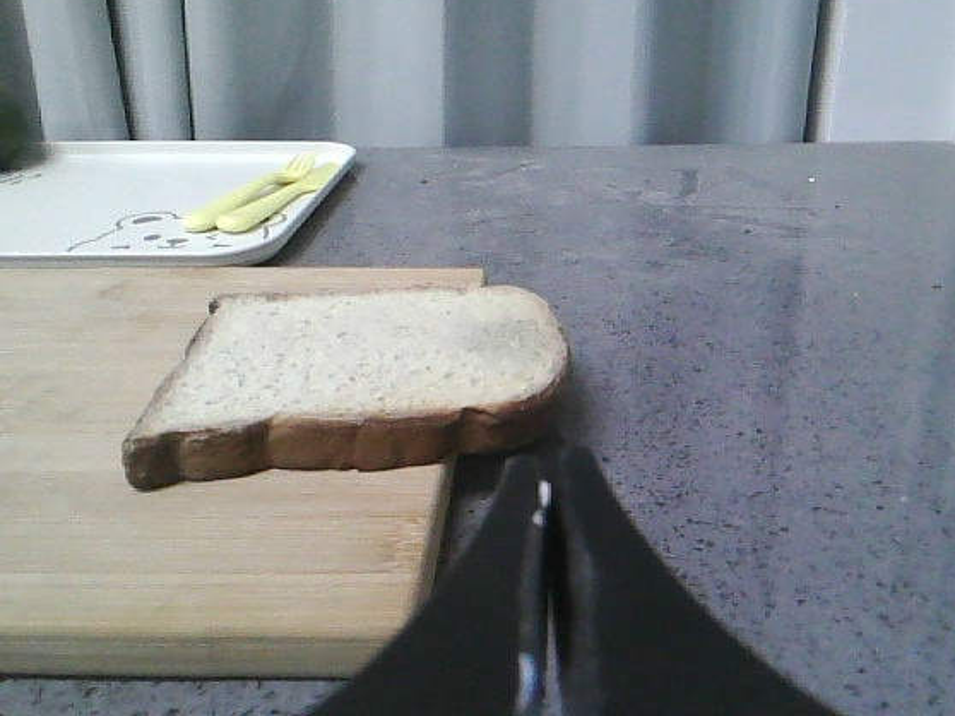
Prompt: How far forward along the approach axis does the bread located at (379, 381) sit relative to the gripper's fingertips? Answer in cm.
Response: ~15.5 cm

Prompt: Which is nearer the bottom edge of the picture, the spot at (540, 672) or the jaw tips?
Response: the spot at (540, 672)

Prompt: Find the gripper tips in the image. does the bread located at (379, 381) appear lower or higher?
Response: higher

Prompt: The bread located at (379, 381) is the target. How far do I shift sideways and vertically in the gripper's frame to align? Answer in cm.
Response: left: 5.9 cm / down: 5.8 cm

